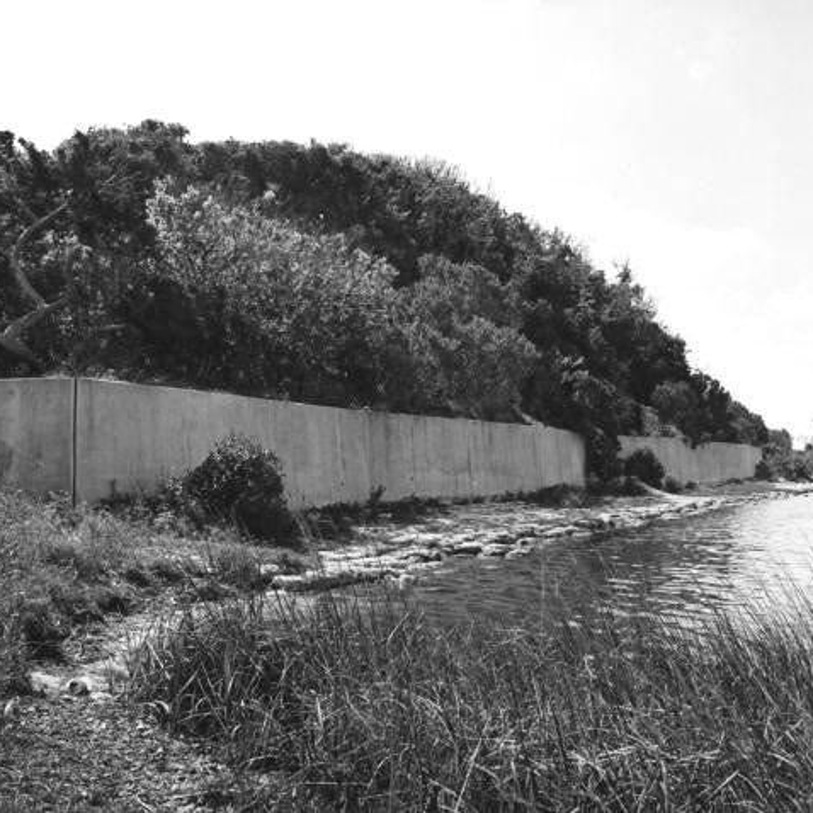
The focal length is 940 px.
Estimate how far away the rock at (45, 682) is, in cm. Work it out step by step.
Edge pixels: (27, 678), (63, 688)
True span: about 27.2 cm
Span in pixels = sqrt((63 - 27)^2 + (688 - 678)^2) = 37 px
Depth = focal length * true span / span in pixels = 940 * 27.2 / 37 = 691.0 cm
